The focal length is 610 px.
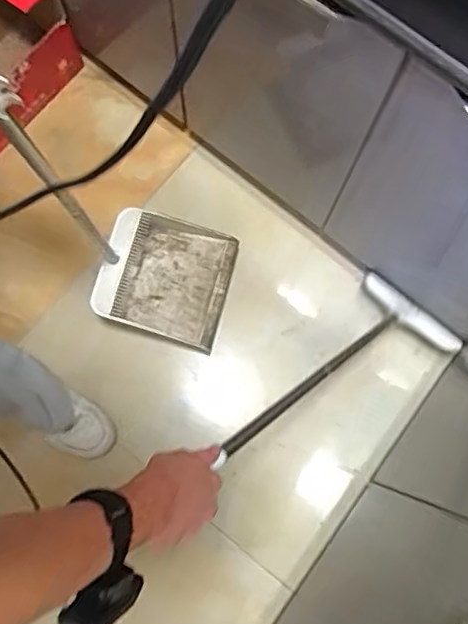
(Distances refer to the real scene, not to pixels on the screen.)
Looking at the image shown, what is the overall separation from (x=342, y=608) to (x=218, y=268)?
0.680m

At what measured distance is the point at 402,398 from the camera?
1.282 metres

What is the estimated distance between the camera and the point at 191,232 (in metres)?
1.257

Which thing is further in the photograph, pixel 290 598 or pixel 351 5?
pixel 290 598

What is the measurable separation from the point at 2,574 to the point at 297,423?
0.940 m

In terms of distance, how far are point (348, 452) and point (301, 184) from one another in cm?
74.6

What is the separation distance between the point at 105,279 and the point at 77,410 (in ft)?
0.874

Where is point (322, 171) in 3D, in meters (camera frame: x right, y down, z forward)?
(0.239, -0.380, 1.589)

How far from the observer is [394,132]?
137.7 cm

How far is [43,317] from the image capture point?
1.321m

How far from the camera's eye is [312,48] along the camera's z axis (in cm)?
131.6

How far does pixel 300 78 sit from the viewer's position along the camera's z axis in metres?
1.414

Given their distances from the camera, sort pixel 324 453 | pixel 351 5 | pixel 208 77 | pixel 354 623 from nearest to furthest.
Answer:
pixel 351 5 → pixel 354 623 → pixel 324 453 → pixel 208 77

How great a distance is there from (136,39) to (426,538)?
114.7 cm

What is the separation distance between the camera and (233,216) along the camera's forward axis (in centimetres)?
136.7

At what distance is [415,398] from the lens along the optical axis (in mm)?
1277

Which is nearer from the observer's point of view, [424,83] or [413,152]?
[424,83]

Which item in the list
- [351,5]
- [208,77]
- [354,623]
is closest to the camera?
[351,5]

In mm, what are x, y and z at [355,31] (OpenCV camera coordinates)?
(259, -596, 1226)

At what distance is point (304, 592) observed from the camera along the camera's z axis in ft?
3.992

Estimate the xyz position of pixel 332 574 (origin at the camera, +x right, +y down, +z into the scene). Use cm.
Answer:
(19.1, 49.4, 121.1)

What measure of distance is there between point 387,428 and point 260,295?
38.4cm
